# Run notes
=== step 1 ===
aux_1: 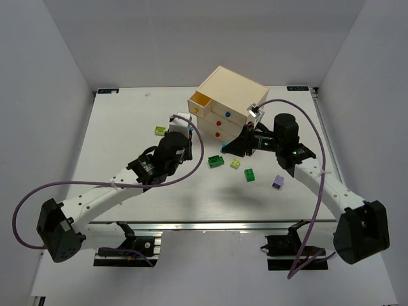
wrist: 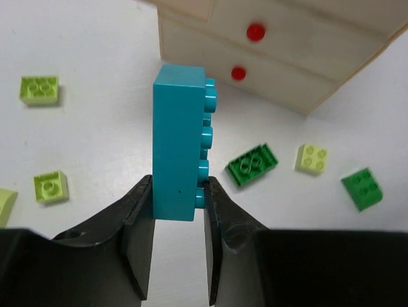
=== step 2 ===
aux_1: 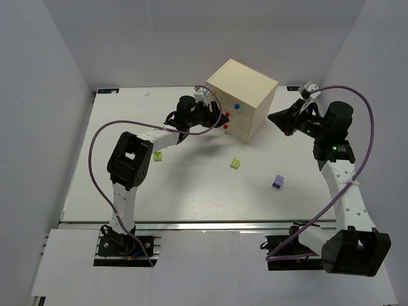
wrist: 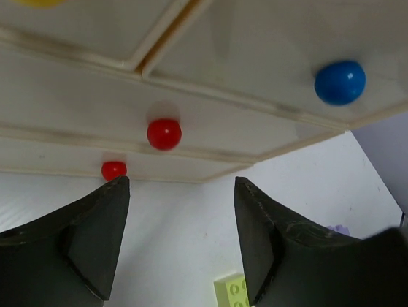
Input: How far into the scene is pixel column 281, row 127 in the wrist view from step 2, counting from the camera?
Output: 176 mm or so.
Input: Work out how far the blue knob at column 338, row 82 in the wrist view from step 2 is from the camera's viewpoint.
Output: About 113 mm.
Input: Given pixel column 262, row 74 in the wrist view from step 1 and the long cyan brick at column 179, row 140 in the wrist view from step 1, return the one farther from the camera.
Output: Farther: pixel column 262, row 74 in the wrist view from step 1
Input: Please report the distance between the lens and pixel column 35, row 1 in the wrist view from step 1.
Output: I'd say 417 mm.
